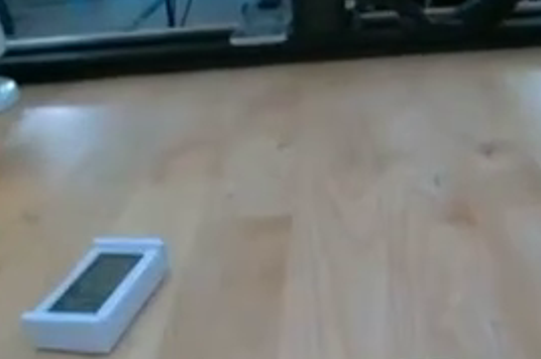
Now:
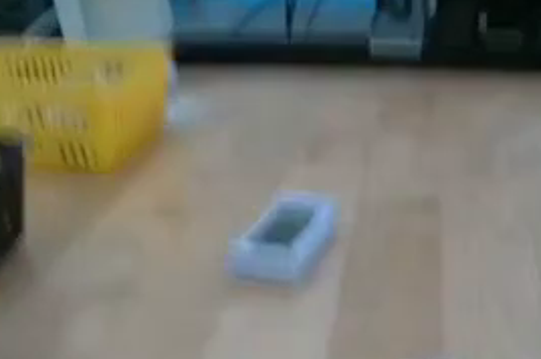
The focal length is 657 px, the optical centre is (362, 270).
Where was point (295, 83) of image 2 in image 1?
[152, 92]
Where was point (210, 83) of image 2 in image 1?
[57, 101]
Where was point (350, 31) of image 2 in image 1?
[214, 27]
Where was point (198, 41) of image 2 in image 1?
[44, 54]
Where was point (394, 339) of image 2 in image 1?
out of view
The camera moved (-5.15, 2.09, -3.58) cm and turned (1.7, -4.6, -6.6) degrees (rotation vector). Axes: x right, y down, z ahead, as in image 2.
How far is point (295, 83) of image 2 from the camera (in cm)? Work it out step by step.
Match in image 1: (152, 92)
Lens distortion: small
With the camera's turn undone = (152, 92) rotated by (-1.7, 4.6, 6.6) degrees = (230, 97)
Shift in x = 230 - 295 = -65 px
Pixels from centre = 230 - 362 = -132 px
Depth = (focal length × move right - pixels from centre × move ahead) / shift = (657 × (-5.15) - (-132) × (-3.58)) / (-65) = (-3383.55 - 472.56) / (-65) = -3856.11 / (-65) = 59.3 cm
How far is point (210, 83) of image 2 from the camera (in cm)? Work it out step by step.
Match in image 1: (57, 101)
Lens distortion: small
With the camera's turn undone = (57, 101) rotated by (-1.7, 4.6, 6.6) degrees = (140, 97)
Shift in x = 140 - 210 = -70 px
Pixels from centre = 140 - 362 = -222 px
Depth = (focal length × move right - pixels from centre × move ahead) / shift = (657 × (-5.15) - (-222) × (-3.58)) / (-70) = (-3383.55 - 794.76) / (-70) = -4178.31 / (-70) = 59.7 cm
